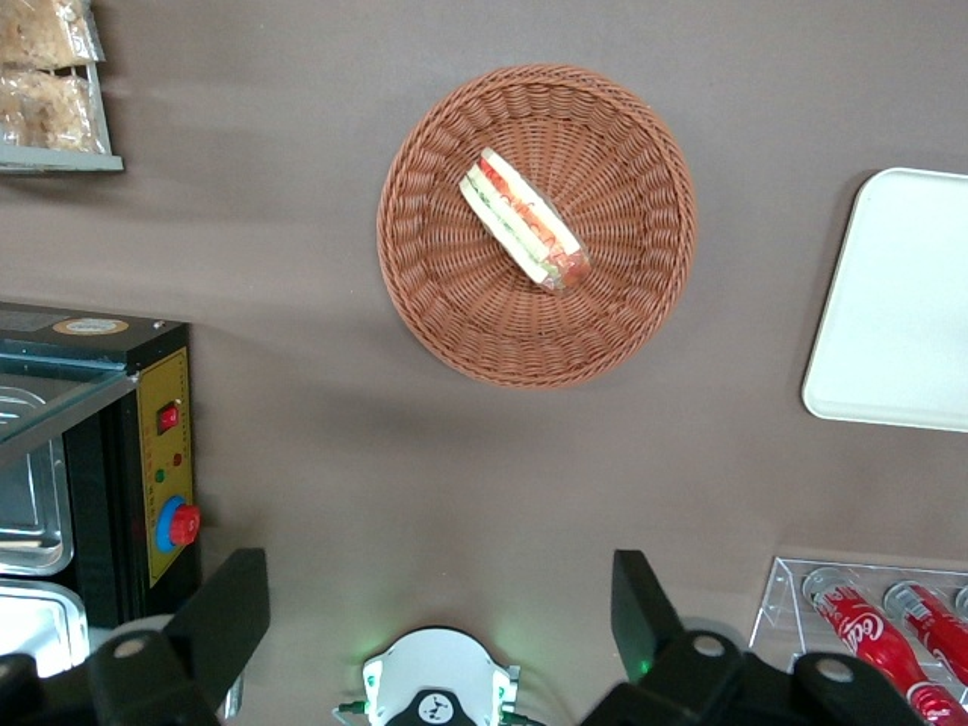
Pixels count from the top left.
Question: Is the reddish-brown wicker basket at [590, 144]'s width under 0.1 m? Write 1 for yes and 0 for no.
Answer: 0

